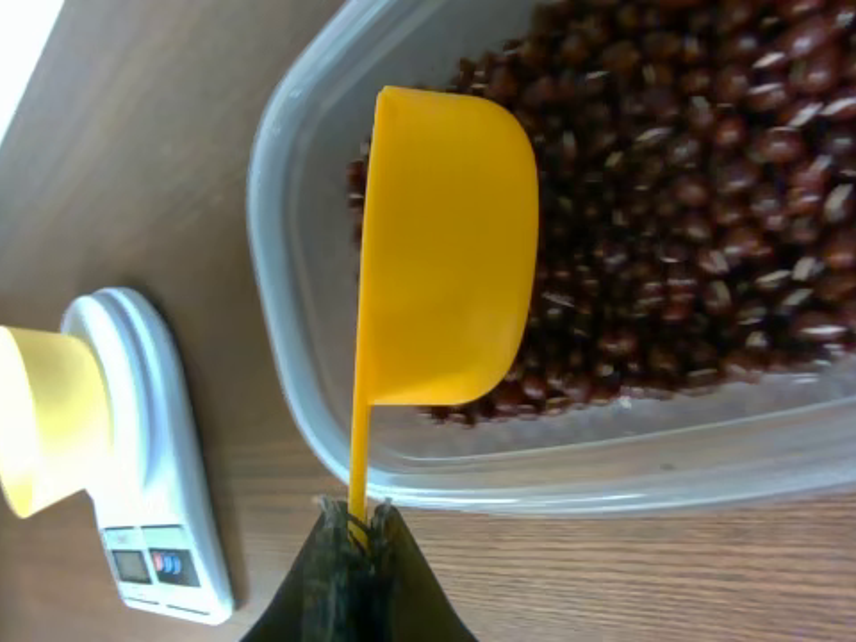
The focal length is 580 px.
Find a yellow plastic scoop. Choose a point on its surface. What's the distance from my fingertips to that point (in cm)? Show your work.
Where the fingertips would meet: at (368, 533), depth ≈ 9.5 cm
Yellow plastic scoop: at (452, 175), depth ≈ 10.3 cm
Forward = object depth − fingertip depth = 10.3 − 9.5 = 0.8 cm
Right of the fingertips ≈ 1.5 cm
Down from the fingertips ≈ -6.1 cm
Total distance = √(forward² + right² + down²) = √(0.8² + 1.5² + (-6.1)²) = 6.3 cm
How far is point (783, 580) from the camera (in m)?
0.14
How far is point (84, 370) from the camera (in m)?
0.35
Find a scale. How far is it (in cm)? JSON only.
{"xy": [134, 466], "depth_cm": 34.6}
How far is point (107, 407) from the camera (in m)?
0.35
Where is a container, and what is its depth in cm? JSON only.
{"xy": [835, 428], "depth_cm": 7.8}
